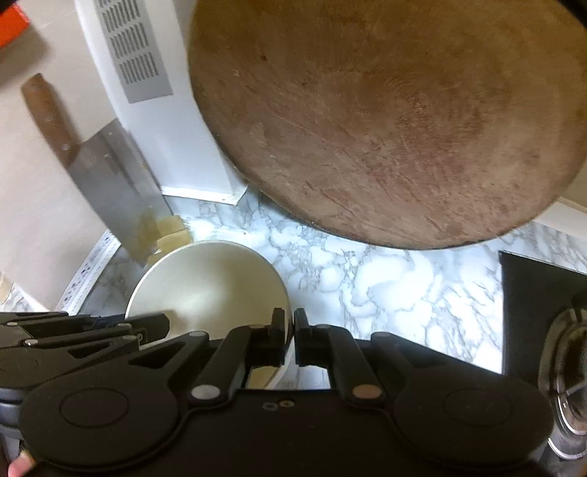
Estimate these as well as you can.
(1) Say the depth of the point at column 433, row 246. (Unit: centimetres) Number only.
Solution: 29.9
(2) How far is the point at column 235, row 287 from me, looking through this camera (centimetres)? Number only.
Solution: 18.5
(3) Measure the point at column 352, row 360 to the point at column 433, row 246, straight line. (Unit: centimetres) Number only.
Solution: 27.8
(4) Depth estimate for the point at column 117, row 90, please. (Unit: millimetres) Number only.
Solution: 244
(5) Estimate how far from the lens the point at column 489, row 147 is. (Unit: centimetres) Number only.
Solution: 17.4
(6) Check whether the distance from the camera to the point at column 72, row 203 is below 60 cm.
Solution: yes
